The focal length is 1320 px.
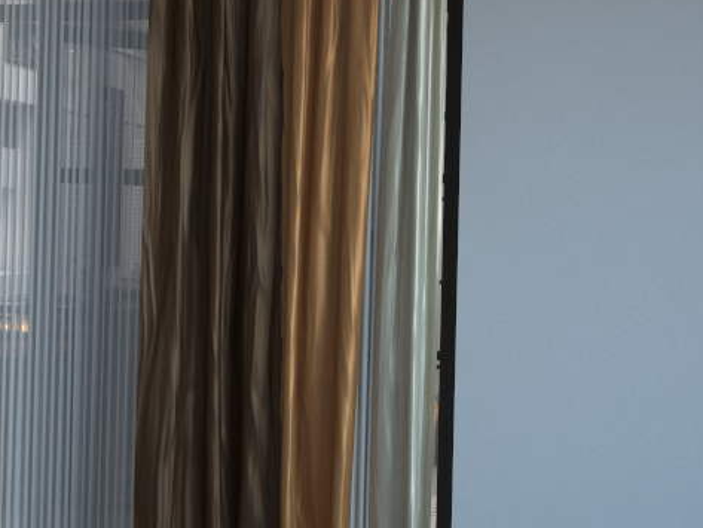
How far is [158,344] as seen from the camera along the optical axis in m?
3.62

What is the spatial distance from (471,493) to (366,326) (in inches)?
20.9

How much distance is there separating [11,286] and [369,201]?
3.68 ft

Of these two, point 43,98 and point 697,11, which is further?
point 43,98

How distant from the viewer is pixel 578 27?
3.55 metres

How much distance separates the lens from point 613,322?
3.56 metres

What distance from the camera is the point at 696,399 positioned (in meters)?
3.52

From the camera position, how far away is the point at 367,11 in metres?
3.57

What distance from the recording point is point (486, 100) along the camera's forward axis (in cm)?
361

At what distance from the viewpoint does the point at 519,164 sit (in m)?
3.59

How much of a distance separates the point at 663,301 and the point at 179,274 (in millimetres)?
1291

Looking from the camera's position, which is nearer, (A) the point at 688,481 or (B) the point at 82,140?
(A) the point at 688,481

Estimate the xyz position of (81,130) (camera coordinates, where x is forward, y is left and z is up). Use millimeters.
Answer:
(3792, 790, 391)

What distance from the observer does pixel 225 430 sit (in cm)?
369

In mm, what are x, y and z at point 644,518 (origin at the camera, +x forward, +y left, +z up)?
(3557, -760, -662)

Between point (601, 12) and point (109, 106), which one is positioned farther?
point (109, 106)

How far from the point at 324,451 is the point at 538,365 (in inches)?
24.5

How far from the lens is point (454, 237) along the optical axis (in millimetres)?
3845

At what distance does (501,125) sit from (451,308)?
0.58 m

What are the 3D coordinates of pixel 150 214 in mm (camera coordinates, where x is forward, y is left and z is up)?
(3615, 555, 136)

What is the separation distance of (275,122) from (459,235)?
1.95ft
